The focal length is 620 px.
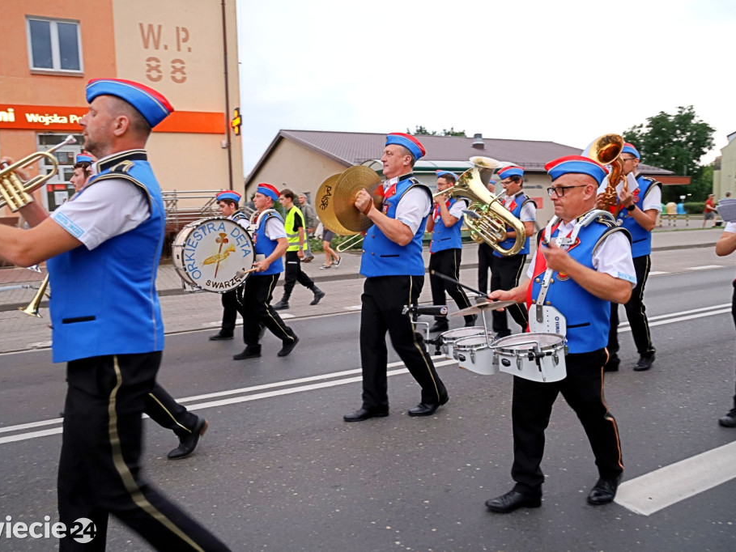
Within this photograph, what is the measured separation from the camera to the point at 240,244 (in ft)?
20.8

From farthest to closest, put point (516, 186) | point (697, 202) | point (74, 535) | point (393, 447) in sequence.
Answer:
point (697, 202)
point (516, 186)
point (393, 447)
point (74, 535)

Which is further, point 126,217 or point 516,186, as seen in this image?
point 516,186

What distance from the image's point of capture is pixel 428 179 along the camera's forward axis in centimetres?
2175

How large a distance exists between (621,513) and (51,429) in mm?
4066

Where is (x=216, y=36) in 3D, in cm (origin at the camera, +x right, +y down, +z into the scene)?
(-465, -735, 1906)

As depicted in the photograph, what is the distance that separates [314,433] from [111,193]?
9.07 ft

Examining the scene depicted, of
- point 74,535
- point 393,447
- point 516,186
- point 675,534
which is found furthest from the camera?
point 516,186

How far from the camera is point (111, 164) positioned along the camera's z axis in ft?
7.88

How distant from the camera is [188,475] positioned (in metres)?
3.89

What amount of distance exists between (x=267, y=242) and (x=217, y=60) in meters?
14.0

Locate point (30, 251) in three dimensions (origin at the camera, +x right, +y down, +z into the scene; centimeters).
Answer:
(-118, -9, 217)

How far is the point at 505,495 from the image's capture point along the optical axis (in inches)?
133

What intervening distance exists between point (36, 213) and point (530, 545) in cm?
285

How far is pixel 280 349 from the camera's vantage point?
7.35 meters

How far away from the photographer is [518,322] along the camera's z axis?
7.27 m

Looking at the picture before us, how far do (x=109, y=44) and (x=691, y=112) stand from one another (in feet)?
187

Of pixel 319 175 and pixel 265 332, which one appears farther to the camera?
pixel 319 175

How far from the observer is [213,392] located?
5.66 m

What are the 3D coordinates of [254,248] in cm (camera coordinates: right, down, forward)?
(-123, -30, 672)

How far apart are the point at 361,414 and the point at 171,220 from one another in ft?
44.6

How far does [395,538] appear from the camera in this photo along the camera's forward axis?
122 inches
